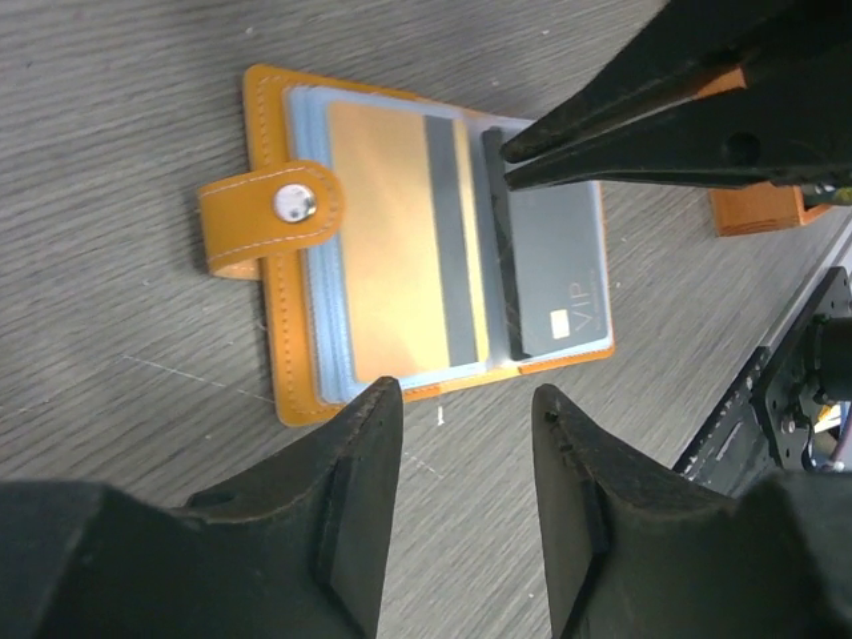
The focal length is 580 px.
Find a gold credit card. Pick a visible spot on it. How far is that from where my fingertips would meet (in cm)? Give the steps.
Where the fingertips would meet: pixel (464, 392), depth ≈ 14.9 cm
Gold credit card: pixel (401, 149), depth ≈ 18.6 cm
Ahead = object depth - fingertip depth = 18.6 - 14.9 = 3.7 cm
Right of the fingertips ≈ -2.1 cm
Down from the fingertips ≈ -7.4 cm
Straight-line distance = √(ahead² + right² + down²) = √(3.7² + (-2.1)² + (-7.4)²) = 8.5 cm
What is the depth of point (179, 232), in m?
0.151
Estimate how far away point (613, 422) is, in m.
0.275
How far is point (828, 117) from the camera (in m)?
0.105
